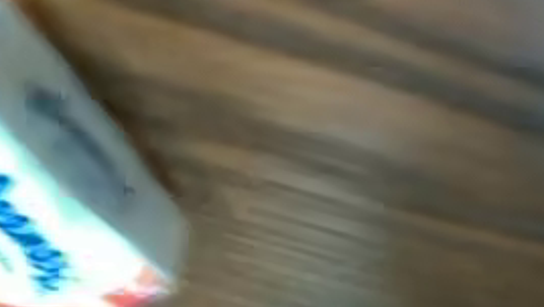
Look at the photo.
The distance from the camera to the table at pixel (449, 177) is 0.128 meters.
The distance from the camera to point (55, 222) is 0.088 meters.
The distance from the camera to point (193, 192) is 0.125 meters.
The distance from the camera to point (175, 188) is 0.124 meters.
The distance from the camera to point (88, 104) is 0.103 meters.
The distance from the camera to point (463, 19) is 0.111 meters.
